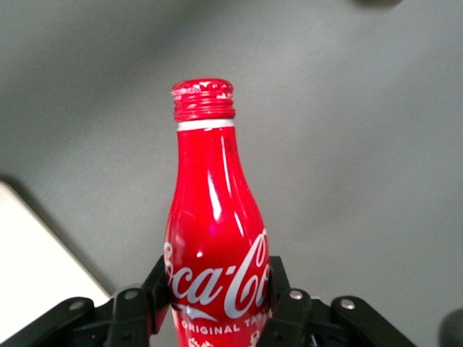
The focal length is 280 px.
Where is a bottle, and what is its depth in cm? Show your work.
Pixel: (215, 246)
Edges: (169, 212), (259, 212)
Apparent size = 259 − 169 = 90 px
Real size ≈ 4.0 cm
Depth = focal length × real size ÷ apparent size = 280 × 4.0 ÷ 90 = 12.4 cm
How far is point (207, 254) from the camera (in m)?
0.113
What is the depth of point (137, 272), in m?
0.360
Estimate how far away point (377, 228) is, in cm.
36.7
